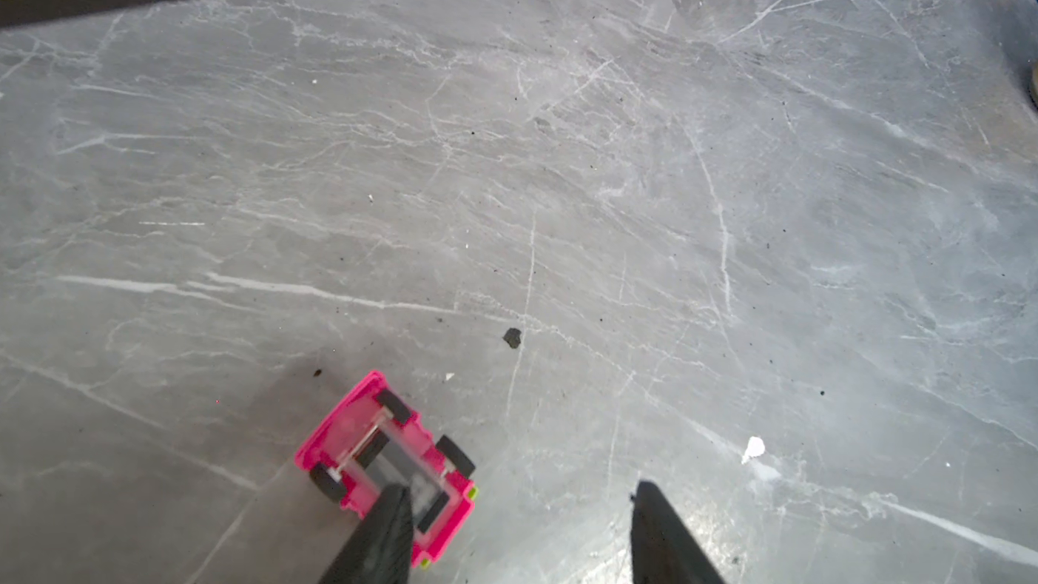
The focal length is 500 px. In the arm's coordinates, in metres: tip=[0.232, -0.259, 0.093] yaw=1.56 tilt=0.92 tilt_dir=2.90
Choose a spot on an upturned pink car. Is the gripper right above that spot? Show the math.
Upturned pink car: pixel (387, 460)
Going straight down, the gripper lands at: (464, 498)
Error right in the picture ≈ -0.021 m
Error up in the picture ≈ 0.009 m
Picture right, in the arm's axes = (cos(yaw), sin(yaw)) = (cos(1.56), sin(1.56)) = (0.011, 1.000)
Picture up, in the arm's axes = (-sin(yaw), cos(yaw)) = (-1.000, 0.011)
Move = error right * picture right + error up * picture up = -0.021 * (0.011, 1.000) + 0.009 * (-1.000, 0.011) = (-0.009, -0.021) m
Goal = tip + move = (0.232, -0.259) + (-0.009, -0.021) = (0.223, -0.280) m
Length of the move = sqrt((-0.009)^2 + (-0.021)^2) = 0.023 m
Lined up (within 0.02 m)? 0.023 >= 0.02, so no
